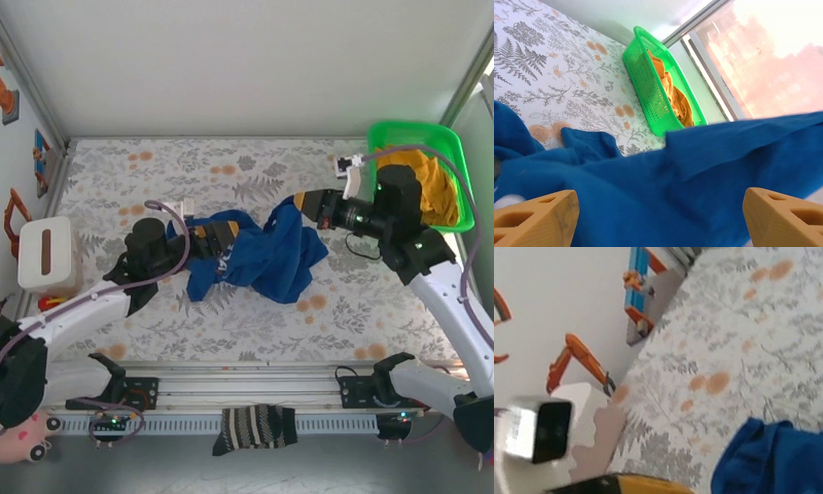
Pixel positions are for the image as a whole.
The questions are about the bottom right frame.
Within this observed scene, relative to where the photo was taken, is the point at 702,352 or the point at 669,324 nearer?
the point at 702,352

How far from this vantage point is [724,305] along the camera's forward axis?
74.9cm

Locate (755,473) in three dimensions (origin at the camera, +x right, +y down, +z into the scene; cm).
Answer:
(10.3, 11.0, 48.1)

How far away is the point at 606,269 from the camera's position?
2.867 feet

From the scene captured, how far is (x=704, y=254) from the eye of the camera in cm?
89.0

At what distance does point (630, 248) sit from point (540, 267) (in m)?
0.19

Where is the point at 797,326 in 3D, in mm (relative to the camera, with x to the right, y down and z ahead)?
(181, -58, 613)

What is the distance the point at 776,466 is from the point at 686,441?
183mm

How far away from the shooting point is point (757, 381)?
598 mm

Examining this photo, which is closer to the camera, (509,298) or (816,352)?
(816,352)

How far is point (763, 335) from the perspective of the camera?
25.40 inches

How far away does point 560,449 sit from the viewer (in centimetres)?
30.2

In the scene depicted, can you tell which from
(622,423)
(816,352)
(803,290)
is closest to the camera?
(816,352)

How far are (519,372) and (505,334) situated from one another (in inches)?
2.74

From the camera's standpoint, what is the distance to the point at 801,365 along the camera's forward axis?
56.5cm

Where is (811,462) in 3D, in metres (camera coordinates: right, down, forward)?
(0.146, 0.088, 0.437)

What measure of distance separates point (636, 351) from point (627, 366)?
3.7 centimetres

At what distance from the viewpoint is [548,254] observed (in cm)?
80.5

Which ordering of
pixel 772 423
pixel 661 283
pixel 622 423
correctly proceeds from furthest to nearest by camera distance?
pixel 661 283
pixel 622 423
pixel 772 423

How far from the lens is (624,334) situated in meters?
0.91

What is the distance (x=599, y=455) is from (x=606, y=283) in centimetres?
34.8

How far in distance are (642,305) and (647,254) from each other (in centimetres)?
10.0

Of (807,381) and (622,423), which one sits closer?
(807,381)
